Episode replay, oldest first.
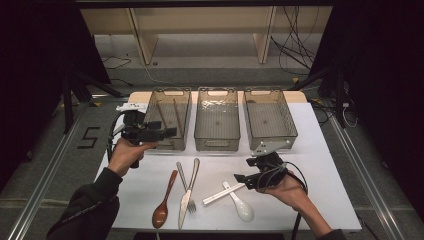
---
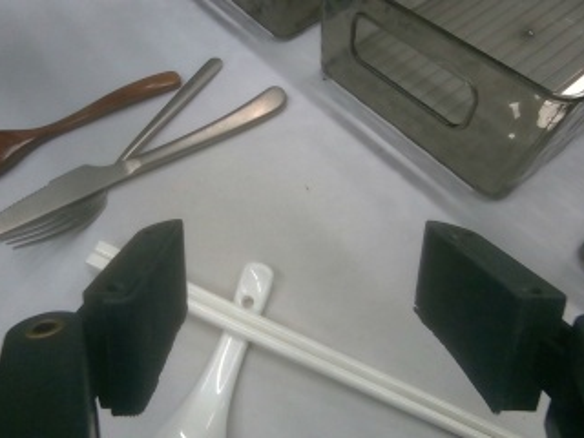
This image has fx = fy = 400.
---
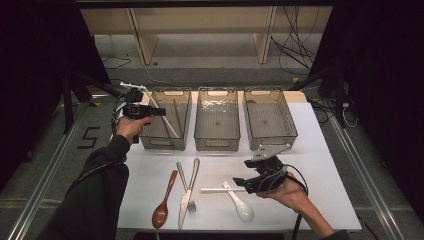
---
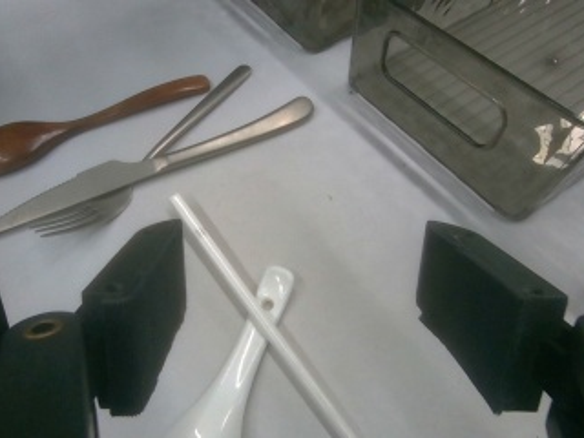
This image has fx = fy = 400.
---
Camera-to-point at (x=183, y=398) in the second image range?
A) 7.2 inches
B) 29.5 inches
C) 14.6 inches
A
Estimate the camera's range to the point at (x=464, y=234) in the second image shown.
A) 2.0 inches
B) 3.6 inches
B
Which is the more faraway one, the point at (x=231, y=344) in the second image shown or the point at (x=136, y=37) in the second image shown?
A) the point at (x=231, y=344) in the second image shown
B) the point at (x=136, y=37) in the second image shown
B
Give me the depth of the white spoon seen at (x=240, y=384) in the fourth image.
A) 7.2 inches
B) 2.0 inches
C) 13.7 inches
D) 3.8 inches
A
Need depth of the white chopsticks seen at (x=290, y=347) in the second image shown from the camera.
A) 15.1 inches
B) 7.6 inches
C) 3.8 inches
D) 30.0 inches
B
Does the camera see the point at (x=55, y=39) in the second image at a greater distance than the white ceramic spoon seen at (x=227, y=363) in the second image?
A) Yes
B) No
A
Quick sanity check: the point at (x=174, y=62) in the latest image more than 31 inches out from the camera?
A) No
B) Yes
A
